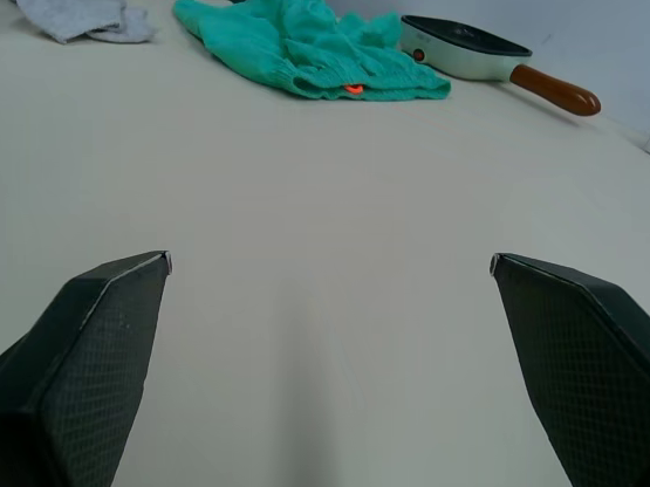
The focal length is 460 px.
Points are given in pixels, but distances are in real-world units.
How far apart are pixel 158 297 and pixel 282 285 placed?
4.49 inches

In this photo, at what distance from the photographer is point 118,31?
17.24 inches

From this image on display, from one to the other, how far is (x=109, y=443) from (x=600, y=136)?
0.63m

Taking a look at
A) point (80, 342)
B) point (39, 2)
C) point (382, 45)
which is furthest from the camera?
point (382, 45)

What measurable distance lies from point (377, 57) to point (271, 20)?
130mm

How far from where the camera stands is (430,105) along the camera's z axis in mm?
503

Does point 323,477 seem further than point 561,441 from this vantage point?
Yes

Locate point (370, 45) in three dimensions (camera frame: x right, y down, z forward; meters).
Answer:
(0.058, -0.253, 0.583)

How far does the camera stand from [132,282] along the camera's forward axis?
0.08 metres

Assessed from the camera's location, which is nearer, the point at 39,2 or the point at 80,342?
the point at 80,342

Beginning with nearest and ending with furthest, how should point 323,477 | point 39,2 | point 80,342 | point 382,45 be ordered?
point 80,342 < point 323,477 < point 39,2 < point 382,45

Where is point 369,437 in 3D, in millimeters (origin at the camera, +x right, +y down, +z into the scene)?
(15, 65, 156)

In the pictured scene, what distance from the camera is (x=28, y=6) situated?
1.352 feet

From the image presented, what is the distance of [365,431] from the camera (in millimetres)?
157

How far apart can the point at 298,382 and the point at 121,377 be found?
102mm

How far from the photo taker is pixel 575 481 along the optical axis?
73 mm

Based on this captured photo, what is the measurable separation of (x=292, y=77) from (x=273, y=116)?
0.06 metres

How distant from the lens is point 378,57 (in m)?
0.52

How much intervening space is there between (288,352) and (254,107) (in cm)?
25.8

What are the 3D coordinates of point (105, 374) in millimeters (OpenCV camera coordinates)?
(-33, 19, 67)

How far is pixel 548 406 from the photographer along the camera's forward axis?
0.263 ft

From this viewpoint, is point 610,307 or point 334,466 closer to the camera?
point 610,307

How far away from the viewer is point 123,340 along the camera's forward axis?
0.07m
